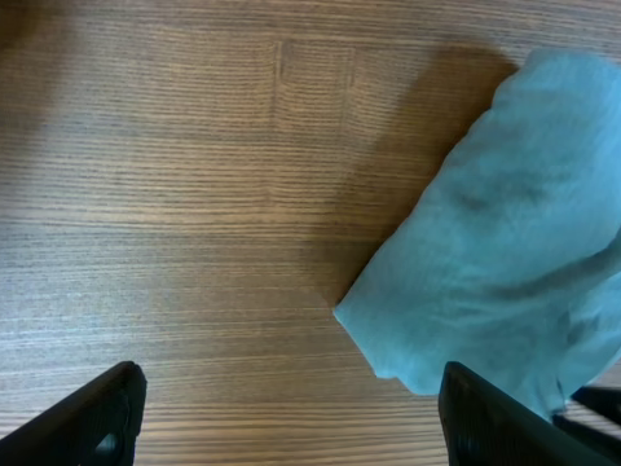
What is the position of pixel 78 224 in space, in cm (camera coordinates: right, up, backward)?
(-12.1, 0.4, -21.3)

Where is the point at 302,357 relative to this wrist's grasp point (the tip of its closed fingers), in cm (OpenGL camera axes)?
(-0.1, -4.6, -17.5)

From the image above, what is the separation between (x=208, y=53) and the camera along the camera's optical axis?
196 mm

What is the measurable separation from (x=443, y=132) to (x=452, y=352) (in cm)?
11.9

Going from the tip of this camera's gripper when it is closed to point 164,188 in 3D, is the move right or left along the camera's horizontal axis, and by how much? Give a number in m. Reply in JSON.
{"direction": "left", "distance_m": 0.071}

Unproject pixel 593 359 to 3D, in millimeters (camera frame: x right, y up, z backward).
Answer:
(168, -75, -253)

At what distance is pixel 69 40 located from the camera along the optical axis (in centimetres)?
18.3

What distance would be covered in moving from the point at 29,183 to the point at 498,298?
0.809ft

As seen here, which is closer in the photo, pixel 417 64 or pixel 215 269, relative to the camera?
pixel 417 64

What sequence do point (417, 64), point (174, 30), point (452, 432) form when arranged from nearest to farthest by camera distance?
point (452, 432) → point (174, 30) → point (417, 64)

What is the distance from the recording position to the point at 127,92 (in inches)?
7.69

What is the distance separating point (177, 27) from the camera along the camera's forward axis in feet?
0.623

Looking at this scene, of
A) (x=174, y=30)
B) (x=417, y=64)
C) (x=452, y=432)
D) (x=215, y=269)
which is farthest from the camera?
(x=215, y=269)

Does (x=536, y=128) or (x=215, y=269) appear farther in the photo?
(x=215, y=269)

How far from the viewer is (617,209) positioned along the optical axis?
0.219 m

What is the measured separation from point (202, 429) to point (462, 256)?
0.659 feet

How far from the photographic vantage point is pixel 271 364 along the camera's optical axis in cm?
26.8

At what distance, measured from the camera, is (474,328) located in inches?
8.91

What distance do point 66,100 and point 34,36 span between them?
0.028m

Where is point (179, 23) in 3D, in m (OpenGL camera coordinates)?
(-0.060, 0.096, -0.189)

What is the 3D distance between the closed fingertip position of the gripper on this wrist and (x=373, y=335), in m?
0.143

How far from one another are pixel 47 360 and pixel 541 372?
29.0 cm

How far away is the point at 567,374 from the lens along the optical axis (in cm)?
25.5

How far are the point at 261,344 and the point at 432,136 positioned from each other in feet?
0.521

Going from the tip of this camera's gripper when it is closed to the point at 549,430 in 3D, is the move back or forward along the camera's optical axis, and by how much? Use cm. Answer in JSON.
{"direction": "back", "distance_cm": 3.0}

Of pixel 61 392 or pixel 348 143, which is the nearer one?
pixel 348 143

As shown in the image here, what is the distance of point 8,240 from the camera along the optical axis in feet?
0.685
